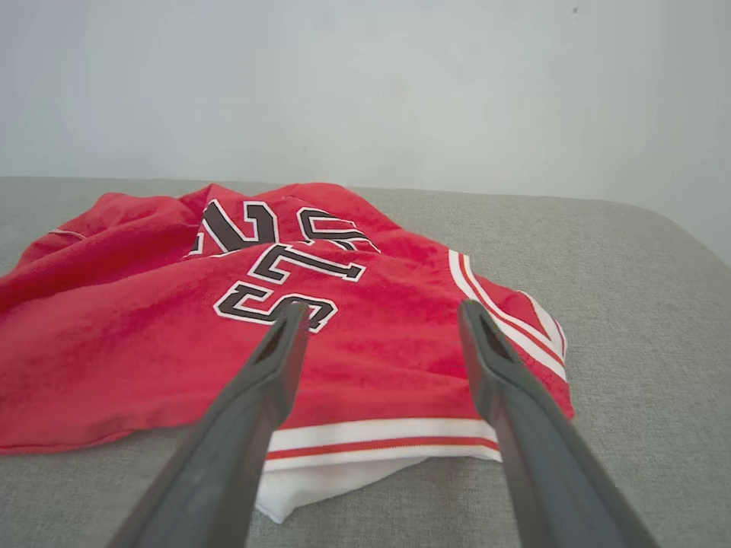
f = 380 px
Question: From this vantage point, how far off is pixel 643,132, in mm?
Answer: 559 mm

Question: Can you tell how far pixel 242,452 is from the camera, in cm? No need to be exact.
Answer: 7 cm

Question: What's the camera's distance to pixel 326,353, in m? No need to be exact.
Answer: 0.20 m

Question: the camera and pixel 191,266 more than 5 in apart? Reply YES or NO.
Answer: YES

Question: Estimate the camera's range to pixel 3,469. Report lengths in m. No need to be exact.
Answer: 0.19 m

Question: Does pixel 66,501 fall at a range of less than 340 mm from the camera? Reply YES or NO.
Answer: YES

